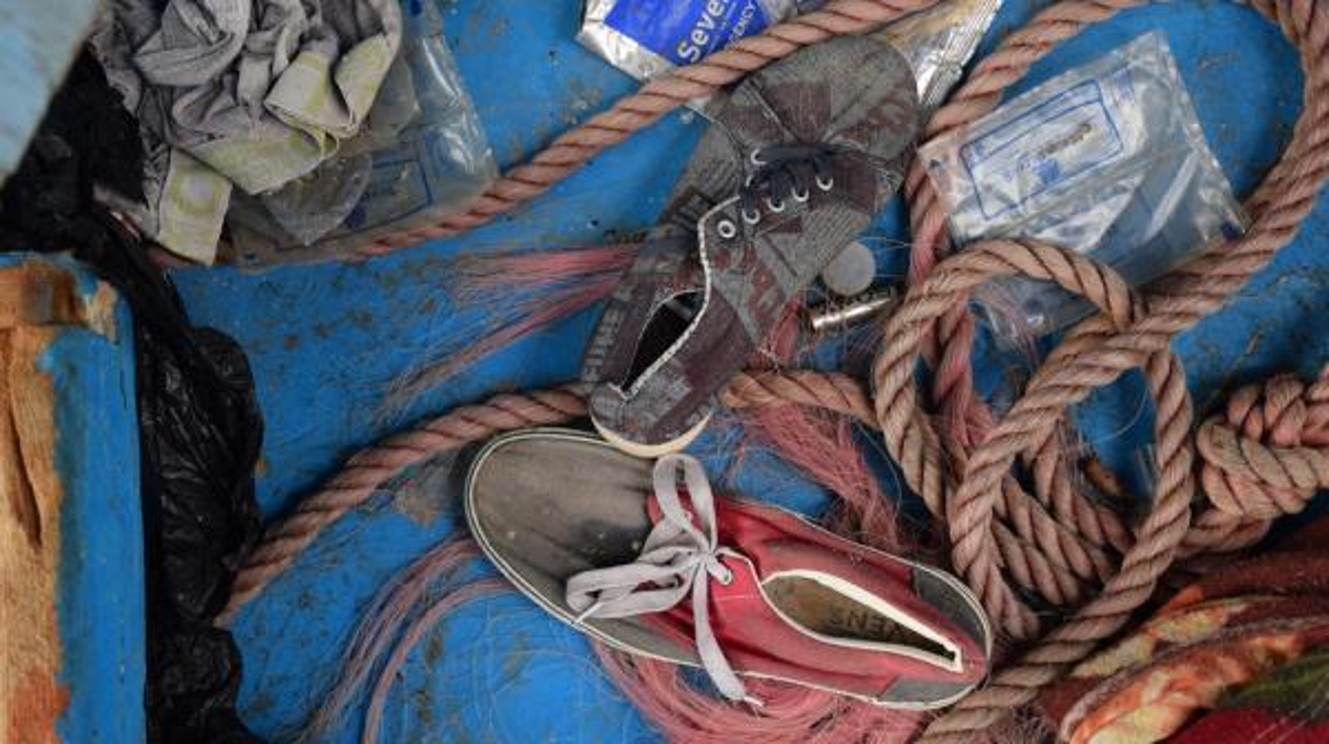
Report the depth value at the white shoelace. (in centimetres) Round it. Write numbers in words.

ninety-nine centimetres

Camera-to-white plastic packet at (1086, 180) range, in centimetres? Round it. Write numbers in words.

one hundred two centimetres

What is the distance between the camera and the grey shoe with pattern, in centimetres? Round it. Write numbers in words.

ninety-seven centimetres

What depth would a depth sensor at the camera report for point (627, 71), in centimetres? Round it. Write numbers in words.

one hundred three centimetres

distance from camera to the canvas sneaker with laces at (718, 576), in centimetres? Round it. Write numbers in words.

ninety-nine centimetres

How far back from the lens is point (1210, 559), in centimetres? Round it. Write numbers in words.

one hundred two centimetres

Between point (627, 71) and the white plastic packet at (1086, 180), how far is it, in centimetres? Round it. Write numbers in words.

twenty-five centimetres

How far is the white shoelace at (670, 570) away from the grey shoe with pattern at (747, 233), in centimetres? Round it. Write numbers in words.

eighteen centimetres

